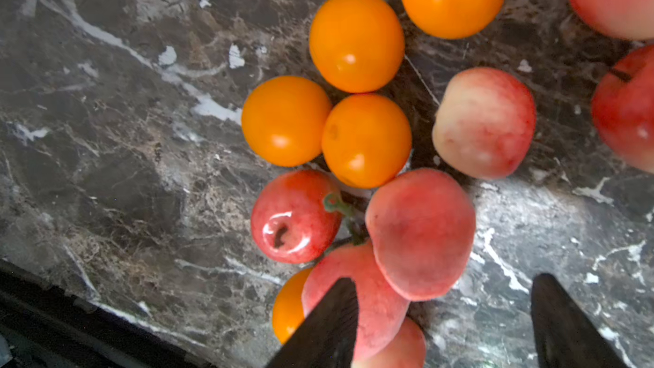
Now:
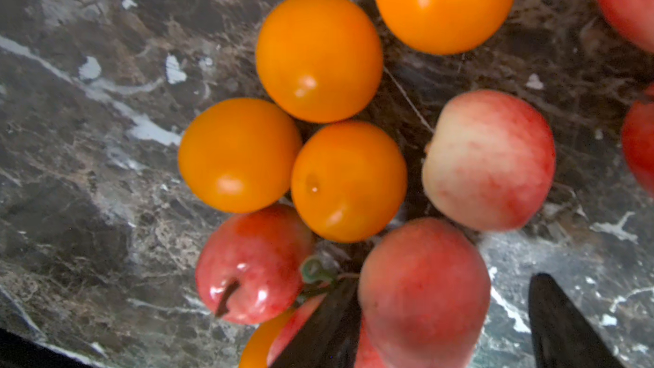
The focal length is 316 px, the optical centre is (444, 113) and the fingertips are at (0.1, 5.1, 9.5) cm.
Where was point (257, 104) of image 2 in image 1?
[302, 81]
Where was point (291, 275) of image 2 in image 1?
[328, 223]
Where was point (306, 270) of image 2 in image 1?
[327, 201]
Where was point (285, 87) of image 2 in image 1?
[330, 63]
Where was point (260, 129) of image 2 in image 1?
[305, 99]
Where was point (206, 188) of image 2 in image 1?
[262, 142]
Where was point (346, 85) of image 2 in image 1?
[376, 62]
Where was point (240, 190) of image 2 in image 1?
[288, 145]
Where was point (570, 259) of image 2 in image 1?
[556, 221]
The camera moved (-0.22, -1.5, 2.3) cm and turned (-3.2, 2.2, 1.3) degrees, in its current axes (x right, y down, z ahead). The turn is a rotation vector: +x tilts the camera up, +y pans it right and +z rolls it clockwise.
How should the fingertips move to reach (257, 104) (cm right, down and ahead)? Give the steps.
Same point in image 1: (302, 81)
Lens distortion: small
Corrected for the turn = (302, 81) rotated by (3.2, -2.2, -1.3) degrees = (285, 66)
Disparity in y = 66 - 104 = -38 px
Pixels from centre = 66 - 113 = -47 px
Depth = (focal length × move down - pixels from centre × move ahead) / disparity = (316 × (-1.5) - (-47) × 2.3) / (-38) = (-474 - (-108.1)) / (-38) = -365.9 / (-38) = 9.6 cm
Right of the camera = (x - centre x) × depth / focal length = (257 - 444) × 9.6 / 316 = -5.7 cm
Down from the camera = (y - centre y) × depth / focal length = (104 - 113) × 9.6 / 316 = -0.3 cm
Offset = (right, down, depth) - fingertips = (-5.7, -0.3, 9.6) - (0.1, 5.1, 9.5) = (-5.8, -5.4, 0.1) cm
Is that point where the fingertips would close? no
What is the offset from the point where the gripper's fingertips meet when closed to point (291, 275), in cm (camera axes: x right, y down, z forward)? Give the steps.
Same point in image 1: (328, 223)
Lens distortion: small
Corrected for the turn = (328, 223) rotated by (3.2, -2.2, -1.3) degrees = (319, 208)
Disparity in y = 208 - 275 = -67 px
Pixels from centre = 208 - 113 = 95 px
Depth = (focal length × move down - pixels from centre × move ahead) / disparity = (316 × (-1.5) - 95 × 2.3) / (-67) = (-474 - 218.5) / (-67) = -692.5 / (-67) = 10.3 cm
Right of the camera ≈ -5.0 cm
Down from the camera ≈ 4.9 cm
Offset = (right, down, depth) - fingertips = (-5.0, 4.9, 10.3) - (0.1, 5.1, 9.5) = (-5.1, -0.2, 0.8) cm
Is that point where the fingertips would close? no
